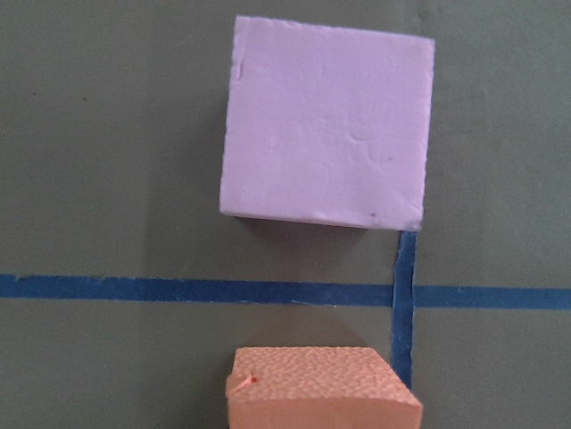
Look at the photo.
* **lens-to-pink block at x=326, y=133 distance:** 0.126 m.
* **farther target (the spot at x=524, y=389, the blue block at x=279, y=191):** Not in the image.
